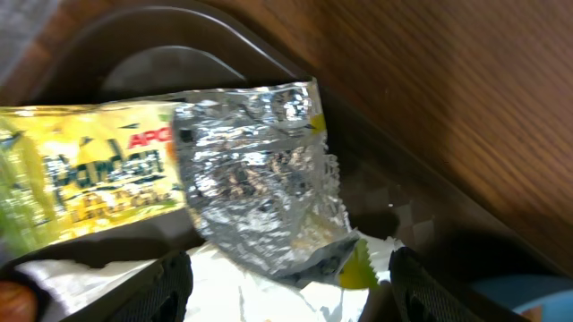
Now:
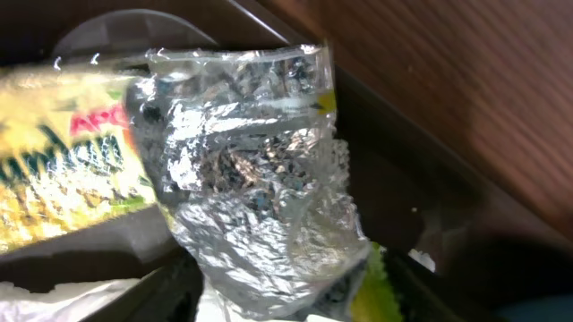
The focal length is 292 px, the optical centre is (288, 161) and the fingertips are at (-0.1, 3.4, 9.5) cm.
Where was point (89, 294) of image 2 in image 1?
[134, 270]
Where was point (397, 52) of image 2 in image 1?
[376, 78]
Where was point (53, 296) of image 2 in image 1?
[107, 271]
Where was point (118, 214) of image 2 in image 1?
[155, 212]
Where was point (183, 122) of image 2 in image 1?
[207, 141]
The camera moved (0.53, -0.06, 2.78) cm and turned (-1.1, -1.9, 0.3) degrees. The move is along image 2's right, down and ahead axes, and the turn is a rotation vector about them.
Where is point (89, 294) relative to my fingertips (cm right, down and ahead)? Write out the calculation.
Match in image 1: (134, 270)
Lens distortion: small
Without the rotation = (134, 270) rotated by (1.1, 1.9, -0.3) degrees = (148, 263)
Parallax in x = 148 - 89 = 59 px
Pixels from centre = 148 - 288 = -140 px
Depth = (focal length * move right - pixels from centre * move ahead) / parallax = (292 * 0.53 - (-140) * 2.78) / 59 = (154.76 - (-389.2)) / 59 = 543.96 / 59 = 9.2 cm
Right of the camera: about -6.4 cm
Down from the camera: about 4.3 cm
From the fingertips = (right, down, depth) - fingertips = (-6.4, 4.3, 9.2) - (-0.1, 3.4, 9.5) = (-6.3, 0.9, -0.3) cm
Is that point where the fingertips would close? no
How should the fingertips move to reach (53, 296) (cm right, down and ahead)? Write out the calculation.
Match in image 1: (107, 271)
Lens distortion: small
Without the rotation = (107, 271) rotated by (1.1, 1.9, -0.3) degrees = (122, 263)
Parallax in x = 122 - 53 = 69 px
Pixels from centre = 122 - 288 = -166 px
Depth = (focal length * move right - pixels from centre * move ahead) / parallax = (292 * 0.53 - (-166) * 2.78) / 69 = (154.76 - (-461.48)) / 69 = 616.24 / 69 = 8.9 cm
Right of the camera = (x - centre x) * depth / focal length = (53 - 288) * 8.9 / 292 = -7.2 cm
Down from the camera = (y - centre y) * depth / focal length = (296 - 161) * 8.9 / 292 = 4.1 cm
From the fingertips = (right, down, depth) - fingertips = (-7.2, 4.1, 8.9) - (-0.1, 3.4, 9.5) = (-7.1, 0.7, -0.6) cm
Is that point where the fingertips would close? no
